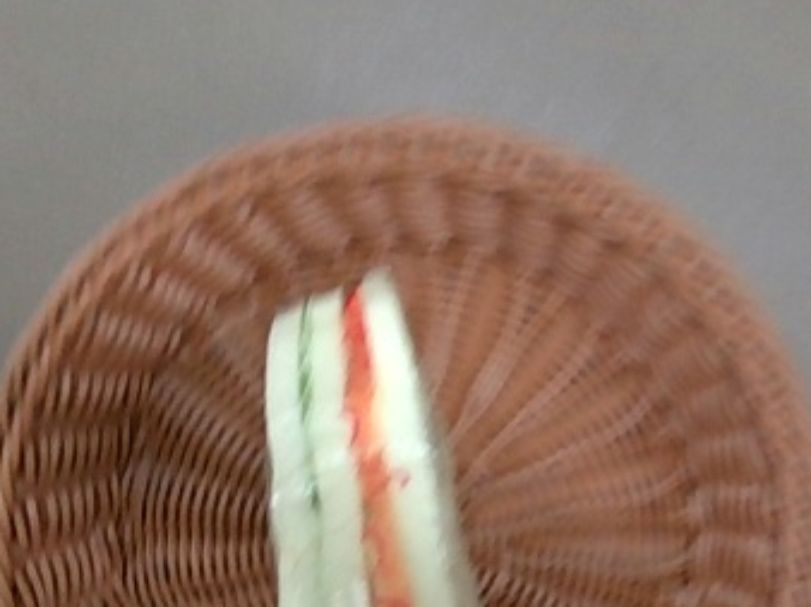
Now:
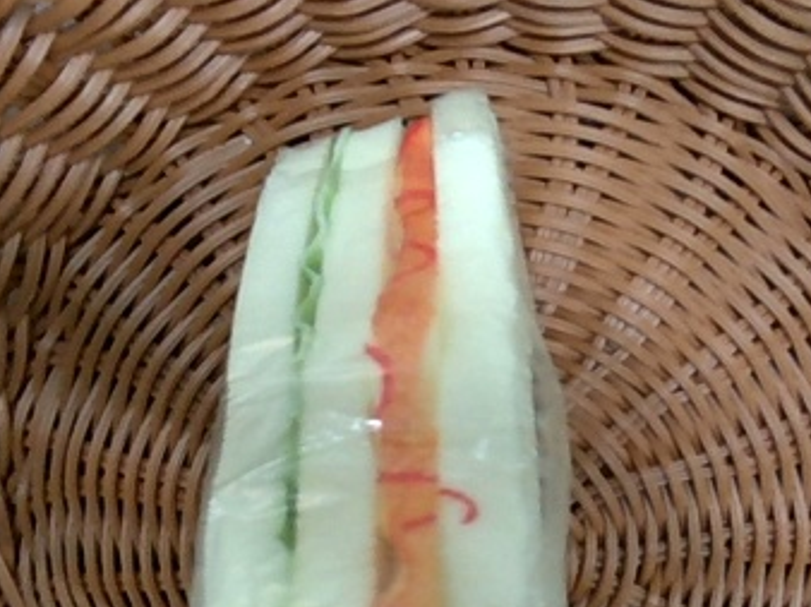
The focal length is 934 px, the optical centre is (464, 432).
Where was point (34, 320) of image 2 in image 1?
[133, 422]
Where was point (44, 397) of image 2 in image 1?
[139, 469]
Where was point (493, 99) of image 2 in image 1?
[393, 270]
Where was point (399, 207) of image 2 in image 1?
[346, 340]
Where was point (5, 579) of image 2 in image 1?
[119, 588]
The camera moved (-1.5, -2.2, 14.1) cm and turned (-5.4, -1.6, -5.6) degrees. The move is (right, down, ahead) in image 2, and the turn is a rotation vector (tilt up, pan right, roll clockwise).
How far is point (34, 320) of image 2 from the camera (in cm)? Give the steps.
Match in image 1: (133, 422)
Lens distortion: small
Without the rotation = (133, 422) rotated by (5.4, 1.6, 5.6) degrees = (167, 303)
Shift in x = 167 - 34 = 133 px
Pixels from centre = 167 - 464 = -297 px
Depth = (focal length · move right - pixels from centre · move ahead) / shift = (934 · (-1.5) - (-297) · 14.1) / 133 = (-1401 - (-4187.7)) / 133 = 2786.7 / 133 = 21.0 cm
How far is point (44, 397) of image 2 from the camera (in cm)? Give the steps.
Match in image 1: (139, 469)
Lens distortion: small
Without the rotation = (139, 469) rotated by (5.4, 1.6, 5.6) degrees = (169, 351)
Shift in x = 169 - 44 = 125 px
Pixels from centre = 169 - 464 = -295 px
Depth = (focal length · move right - pixels from centre · move ahead) / shift = (934 · (-1.5) - (-295) · 14.1) / 125 = (-1401 - (-4159.5)) / 125 = 2758.5 / 125 = 22.1 cm
